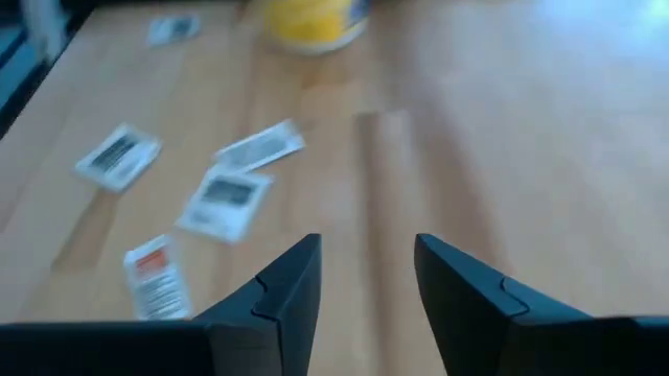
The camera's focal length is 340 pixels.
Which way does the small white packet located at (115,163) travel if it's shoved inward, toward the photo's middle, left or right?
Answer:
right
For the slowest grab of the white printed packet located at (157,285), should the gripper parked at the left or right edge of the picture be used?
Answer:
right
